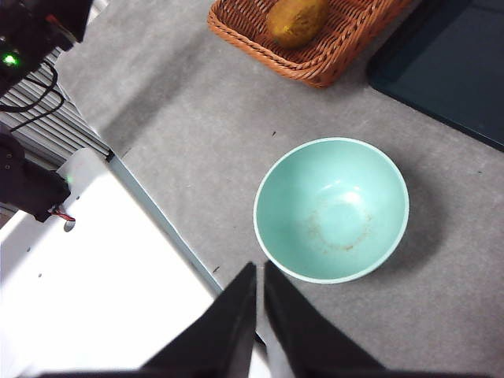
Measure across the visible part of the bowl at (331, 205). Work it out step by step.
Actual size: about 12.0 cm
Edges: (253, 210), (408, 210)
Size in the image = 408 - 253 = 155 px
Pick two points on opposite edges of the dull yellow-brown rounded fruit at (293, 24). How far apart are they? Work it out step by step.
Actual size: about 6.5 cm
Edges: (267, 24), (324, 24)
Size in the image = 324 - 267 = 57 px
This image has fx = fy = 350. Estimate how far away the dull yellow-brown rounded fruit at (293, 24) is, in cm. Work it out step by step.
Distance from the camera = focal length * actual size / size in the image = 350 * 6.5 / 57 = 39.9 cm
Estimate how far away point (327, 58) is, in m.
0.324
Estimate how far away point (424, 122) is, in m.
0.330
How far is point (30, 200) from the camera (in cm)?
44.5
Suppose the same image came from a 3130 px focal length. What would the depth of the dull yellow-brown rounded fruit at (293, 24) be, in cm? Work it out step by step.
Distance from the camera = focal length * actual size / size in the image = 3130 * 6.5 / 57 = 356.9 cm
